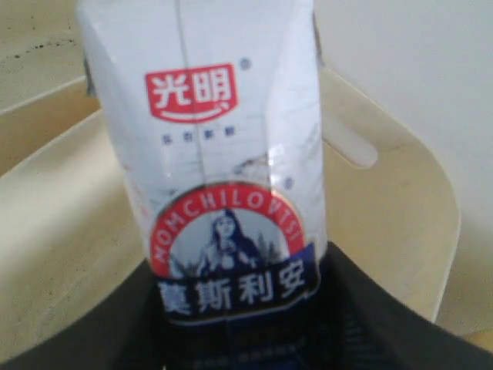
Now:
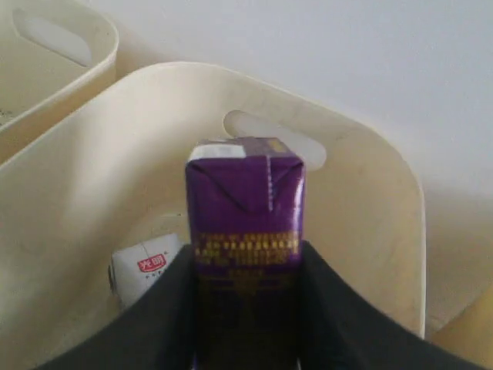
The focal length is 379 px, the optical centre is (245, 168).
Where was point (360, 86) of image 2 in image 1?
[431, 106]
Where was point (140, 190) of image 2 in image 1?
hidden
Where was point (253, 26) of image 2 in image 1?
[343, 18]
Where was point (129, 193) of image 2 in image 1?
hidden
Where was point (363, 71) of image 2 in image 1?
[439, 93]
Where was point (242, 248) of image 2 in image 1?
moved
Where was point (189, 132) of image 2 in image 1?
hidden
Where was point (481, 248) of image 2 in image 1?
out of view
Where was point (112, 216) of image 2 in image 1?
hidden
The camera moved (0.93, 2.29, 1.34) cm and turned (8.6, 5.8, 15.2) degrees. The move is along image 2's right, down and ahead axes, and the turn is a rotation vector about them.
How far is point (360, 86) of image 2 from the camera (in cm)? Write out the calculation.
Match in image 1: (431, 106)
Lens distortion: small
Corrected for the turn = (431, 106) rotated by (-8.6, -5.8, -15.2) degrees = (369, 125)
Parallax in y = 125 - 86 = 39 px
Pixels from centre = 125 - 168 = -43 px
Depth = (focal length · move down - pixels from centre · move ahead) / parallax = (379 · 2.29 - (-43) · 1.34) / 39 = (867.91 - (-57.62)) / 39 = 925.53 / 39 = 23.7 cm
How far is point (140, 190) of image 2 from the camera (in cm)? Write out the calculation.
Match in image 1: hidden, so can't triangulate
Depth by eye ≈ 28.0 cm
